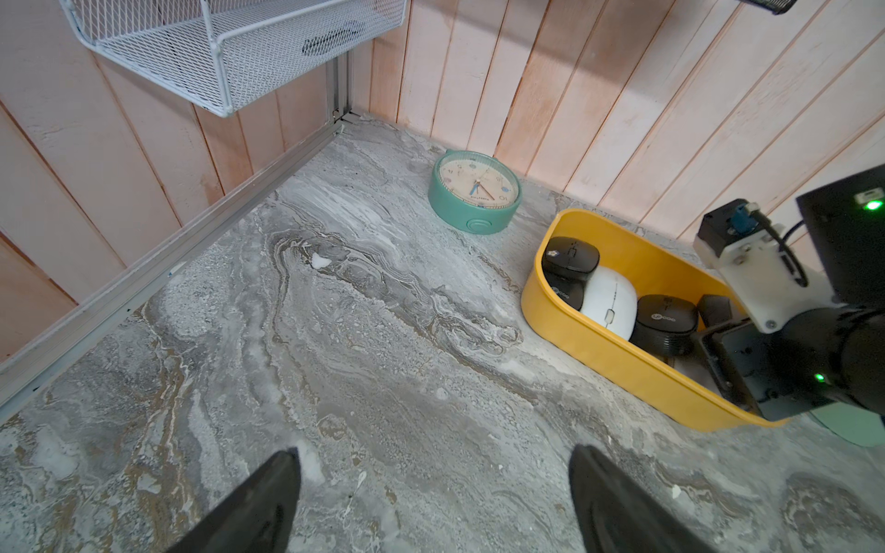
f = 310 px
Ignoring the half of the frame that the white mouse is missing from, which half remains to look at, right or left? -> right
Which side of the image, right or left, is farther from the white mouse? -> left
